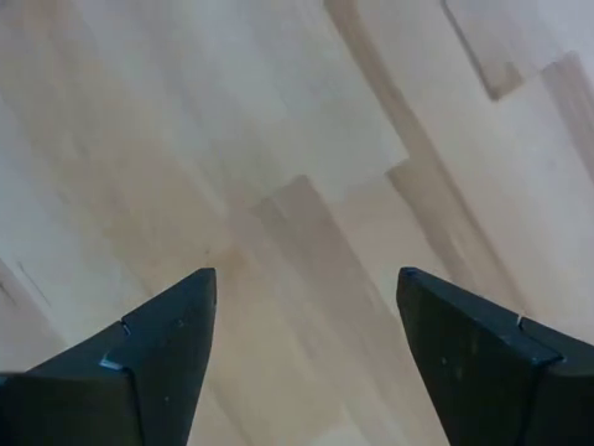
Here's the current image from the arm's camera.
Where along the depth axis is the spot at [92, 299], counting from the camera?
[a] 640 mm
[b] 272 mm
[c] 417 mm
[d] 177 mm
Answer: [d] 177 mm
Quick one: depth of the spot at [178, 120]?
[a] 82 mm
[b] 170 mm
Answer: [b] 170 mm
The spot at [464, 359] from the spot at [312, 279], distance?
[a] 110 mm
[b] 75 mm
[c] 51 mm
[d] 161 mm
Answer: [a] 110 mm
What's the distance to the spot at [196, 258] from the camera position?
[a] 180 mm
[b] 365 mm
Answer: [a] 180 mm
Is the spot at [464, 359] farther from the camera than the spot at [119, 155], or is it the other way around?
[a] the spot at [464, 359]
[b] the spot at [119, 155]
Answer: [b] the spot at [119, 155]
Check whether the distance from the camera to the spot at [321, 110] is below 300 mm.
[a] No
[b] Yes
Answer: [b] Yes
